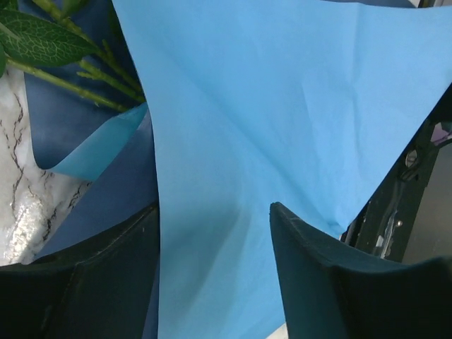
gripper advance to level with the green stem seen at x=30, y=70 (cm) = 6.9
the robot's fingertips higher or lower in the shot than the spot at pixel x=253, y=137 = lower
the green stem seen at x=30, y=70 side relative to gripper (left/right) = left
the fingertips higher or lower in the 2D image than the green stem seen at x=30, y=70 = lower
